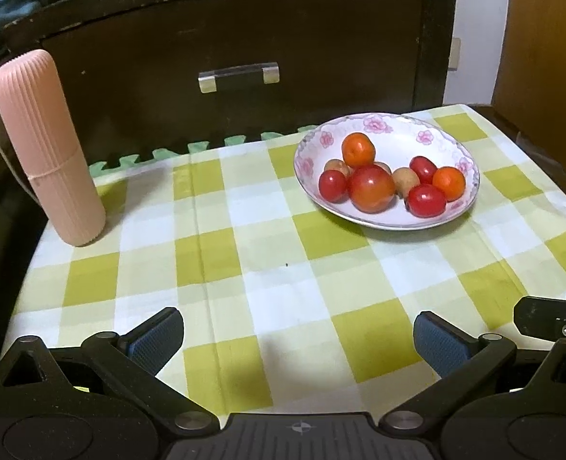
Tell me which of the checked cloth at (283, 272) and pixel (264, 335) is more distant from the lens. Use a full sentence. Comparing how far the checked cloth at (283, 272) and pixel (264, 335) are from the camera, the farther is the checked cloth at (283, 272).
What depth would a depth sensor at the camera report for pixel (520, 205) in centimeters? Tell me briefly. The distance between the lens and pixel (520, 205) is 32.2 centimetres.
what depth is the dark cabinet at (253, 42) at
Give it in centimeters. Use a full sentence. In this image, the depth of the dark cabinet at (253, 42) is roughly 36.5 centimetres.
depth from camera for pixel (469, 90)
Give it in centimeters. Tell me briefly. Pixel (469, 90) appears at a camera distance of 87.7 centimetres.
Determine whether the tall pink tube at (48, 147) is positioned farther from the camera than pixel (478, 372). Yes
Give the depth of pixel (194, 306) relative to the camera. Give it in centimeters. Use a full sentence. The estimated depth of pixel (194, 306) from the camera is 27.5 centimetres.
